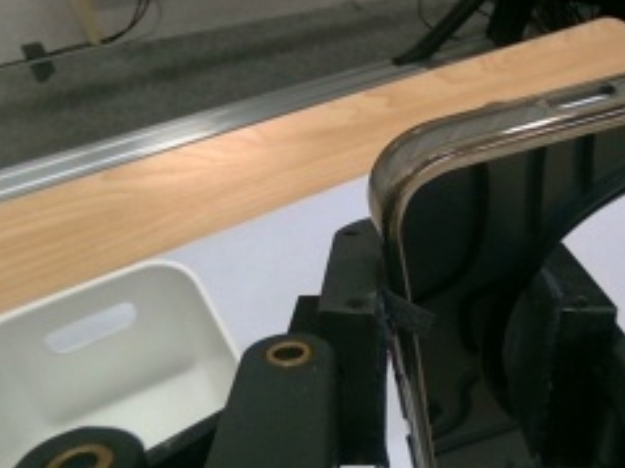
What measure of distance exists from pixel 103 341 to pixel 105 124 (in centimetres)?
121.9

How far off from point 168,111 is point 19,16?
53.7cm

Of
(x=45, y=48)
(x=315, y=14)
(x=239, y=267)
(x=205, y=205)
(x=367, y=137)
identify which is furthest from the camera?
(x=315, y=14)

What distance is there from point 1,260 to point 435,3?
1.72 metres

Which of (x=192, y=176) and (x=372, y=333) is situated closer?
(x=372, y=333)

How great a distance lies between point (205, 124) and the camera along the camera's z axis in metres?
1.41

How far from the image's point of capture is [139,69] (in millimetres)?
1530

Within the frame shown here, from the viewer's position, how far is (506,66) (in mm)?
567

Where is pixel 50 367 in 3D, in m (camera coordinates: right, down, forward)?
(-0.122, 0.063, 0.279)

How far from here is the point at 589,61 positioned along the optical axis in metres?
0.58

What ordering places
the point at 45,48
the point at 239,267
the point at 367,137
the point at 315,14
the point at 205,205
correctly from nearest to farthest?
the point at 239,267 < the point at 205,205 < the point at 367,137 < the point at 45,48 < the point at 315,14

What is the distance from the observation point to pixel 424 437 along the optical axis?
10.3 centimetres

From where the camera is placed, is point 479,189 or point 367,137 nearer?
point 479,189

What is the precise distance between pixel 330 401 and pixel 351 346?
1.5 centimetres

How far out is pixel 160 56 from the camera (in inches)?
61.73

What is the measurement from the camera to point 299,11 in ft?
5.68

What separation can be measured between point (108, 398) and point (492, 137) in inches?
11.63

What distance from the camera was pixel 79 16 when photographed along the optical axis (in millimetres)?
1580

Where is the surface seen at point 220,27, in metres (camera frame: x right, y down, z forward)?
(-0.250, -0.580, 1.656)

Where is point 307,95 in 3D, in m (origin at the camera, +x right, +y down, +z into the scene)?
(-0.008, -0.362, 1.509)

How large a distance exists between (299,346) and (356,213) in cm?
34.5

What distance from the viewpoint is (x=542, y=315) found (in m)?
0.08

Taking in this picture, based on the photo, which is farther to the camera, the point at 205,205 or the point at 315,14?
the point at 315,14
